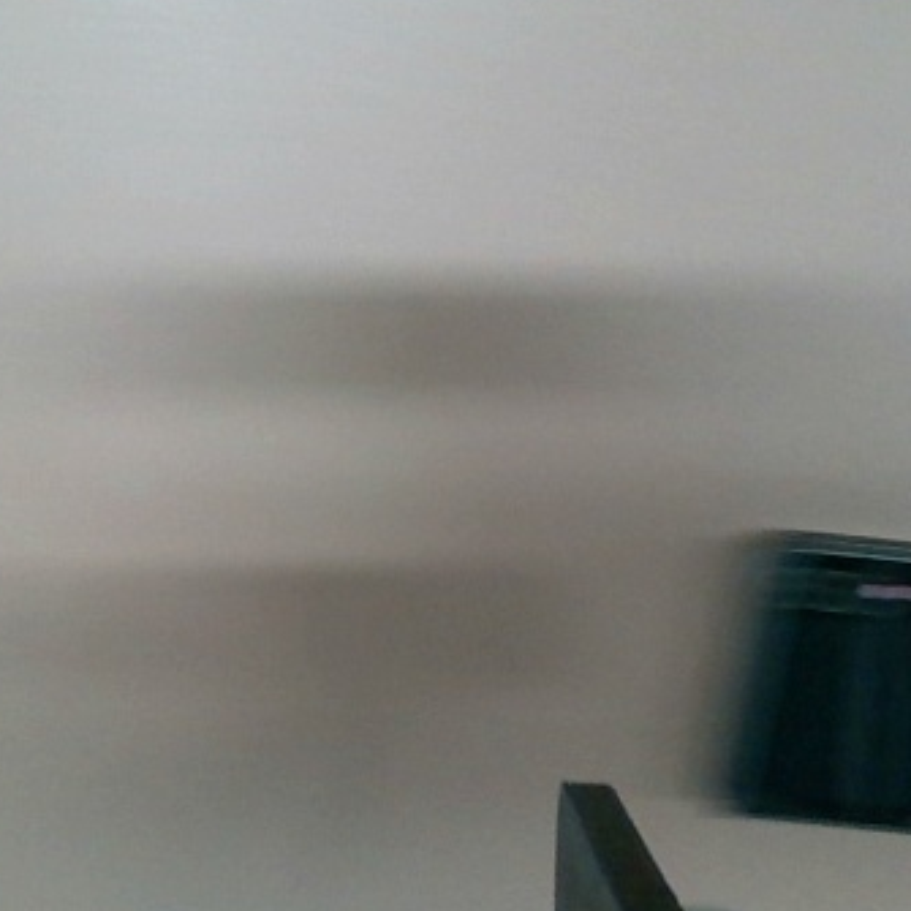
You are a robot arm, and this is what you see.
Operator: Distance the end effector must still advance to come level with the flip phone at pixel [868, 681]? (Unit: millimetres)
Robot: 122 millimetres or so.
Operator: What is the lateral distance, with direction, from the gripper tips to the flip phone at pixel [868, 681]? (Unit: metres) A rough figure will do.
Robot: Roughly 0.16 metres to the right for the flip phone at pixel [868, 681].
